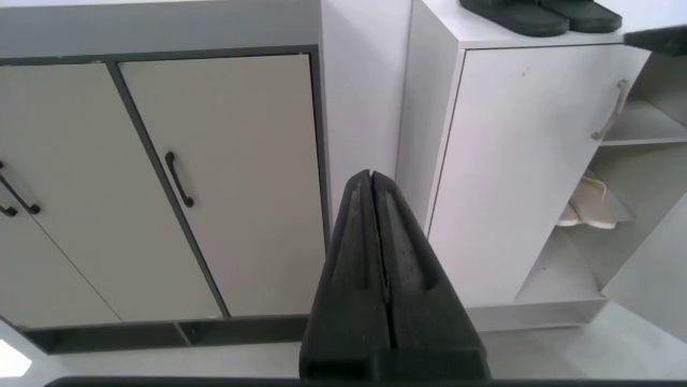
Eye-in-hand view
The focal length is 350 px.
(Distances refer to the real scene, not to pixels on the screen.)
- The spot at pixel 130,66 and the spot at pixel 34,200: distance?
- 34.3cm
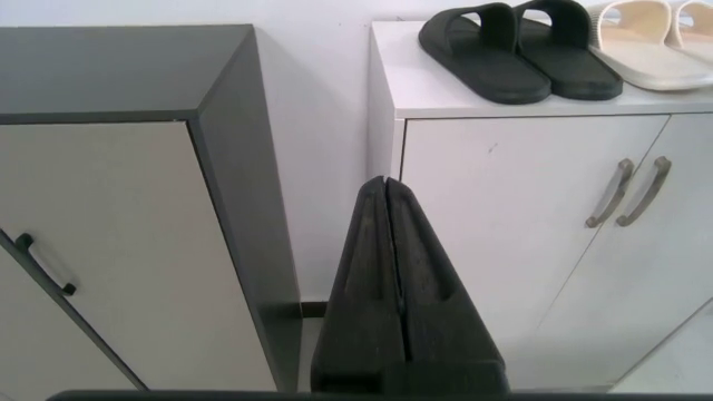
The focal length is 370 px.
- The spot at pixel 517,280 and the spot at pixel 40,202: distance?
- 61.7cm
